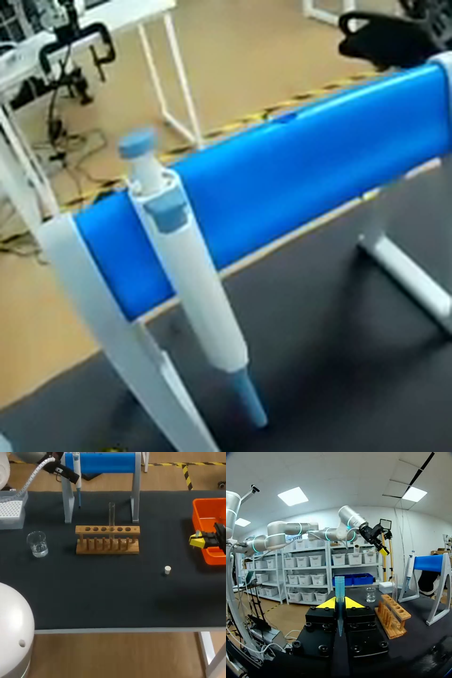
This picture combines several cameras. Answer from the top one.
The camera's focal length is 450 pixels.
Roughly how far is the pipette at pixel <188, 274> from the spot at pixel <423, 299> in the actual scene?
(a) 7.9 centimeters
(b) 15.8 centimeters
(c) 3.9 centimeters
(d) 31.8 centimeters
d
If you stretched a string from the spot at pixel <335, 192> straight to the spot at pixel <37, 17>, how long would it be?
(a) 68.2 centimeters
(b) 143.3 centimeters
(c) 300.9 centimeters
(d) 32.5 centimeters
c
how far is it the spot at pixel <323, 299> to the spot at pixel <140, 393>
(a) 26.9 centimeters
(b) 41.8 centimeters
a
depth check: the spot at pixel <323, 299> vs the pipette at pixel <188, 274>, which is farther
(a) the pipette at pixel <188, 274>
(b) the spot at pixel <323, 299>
b
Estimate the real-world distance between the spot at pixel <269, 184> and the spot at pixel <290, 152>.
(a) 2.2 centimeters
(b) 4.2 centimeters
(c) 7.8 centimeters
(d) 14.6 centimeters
a
